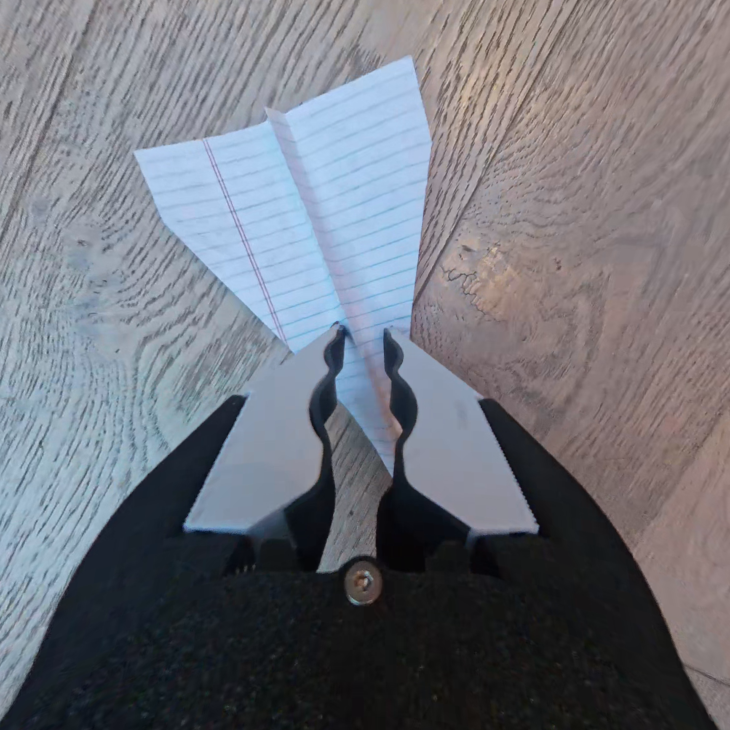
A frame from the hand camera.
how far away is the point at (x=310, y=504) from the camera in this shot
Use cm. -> 6.9 centimetres
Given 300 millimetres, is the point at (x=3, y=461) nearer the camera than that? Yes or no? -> yes
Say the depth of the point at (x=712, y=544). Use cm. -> 18.0 centimetres
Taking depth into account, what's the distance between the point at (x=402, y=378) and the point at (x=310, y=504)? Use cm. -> 4.7 centimetres
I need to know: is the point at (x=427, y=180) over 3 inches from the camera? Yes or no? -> yes
